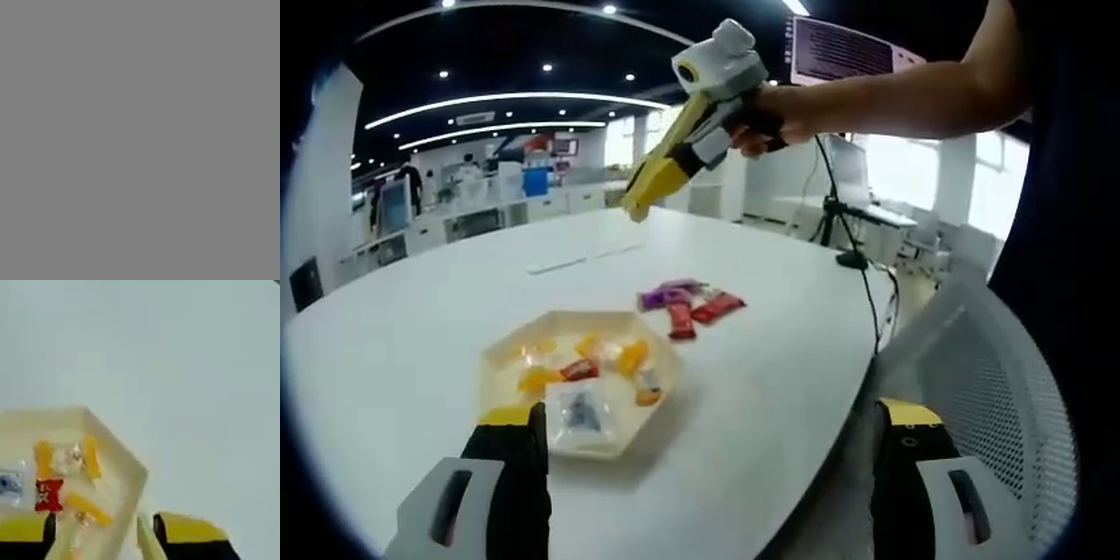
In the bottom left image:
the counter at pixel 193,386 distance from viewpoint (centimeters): 46
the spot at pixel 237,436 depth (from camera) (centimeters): 41
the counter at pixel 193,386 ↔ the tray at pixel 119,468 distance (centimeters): 20
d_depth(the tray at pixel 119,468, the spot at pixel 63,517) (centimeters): 5
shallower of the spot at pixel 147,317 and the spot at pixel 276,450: spot at pixel 276,450
